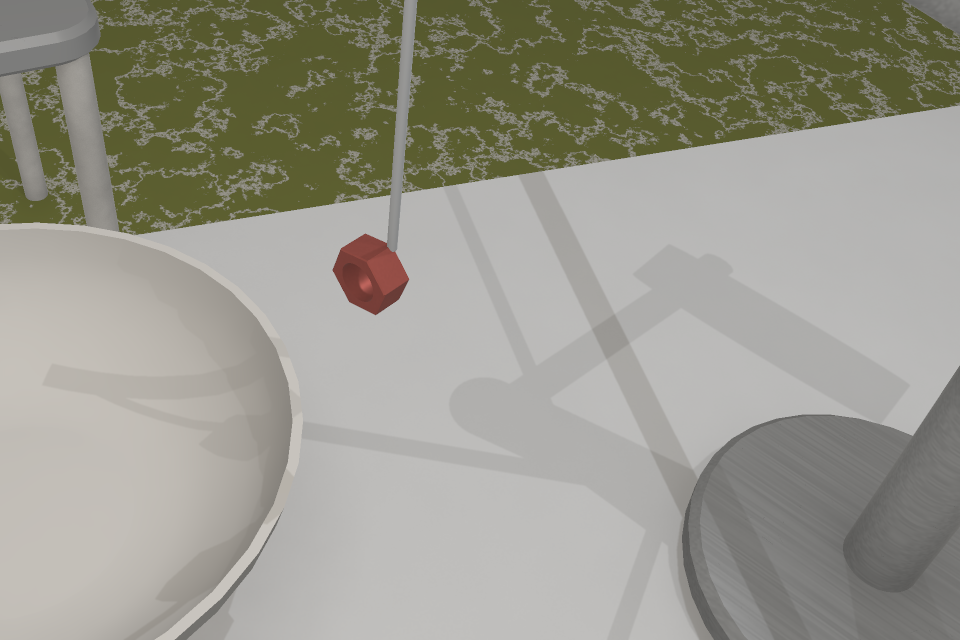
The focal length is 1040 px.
From where this photo was taken, how far away is the nut at (377, 270)? Around 24.6 cm
I'd like the distance from the camera to the spot at pixel (370, 286). Around 25.8 cm
How far away from the viewer does the spot at pixel (886, 402) sit? Around 39.7 cm
Tell me how far into the scene the spot at pixel (255, 358) sits, measured from the camera. Around 32.9 cm
If I drew a straight line from the nut at (377, 270) to the spot at pixel (255, 358), how long would it be? Around 9.8 cm
